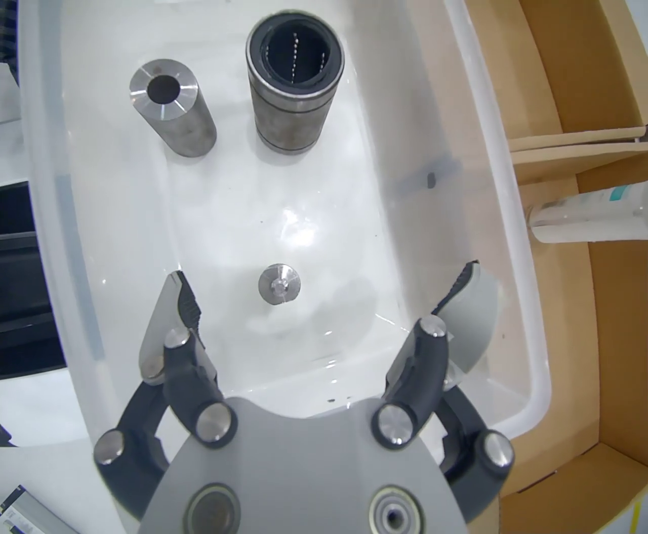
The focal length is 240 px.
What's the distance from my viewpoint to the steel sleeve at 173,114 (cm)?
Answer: about 13.2 centimetres
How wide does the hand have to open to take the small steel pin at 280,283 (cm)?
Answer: about 2.5 centimetres
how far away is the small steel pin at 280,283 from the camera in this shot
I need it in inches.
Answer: about 5.6 inches
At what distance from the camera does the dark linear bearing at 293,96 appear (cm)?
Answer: about 12.1 centimetres
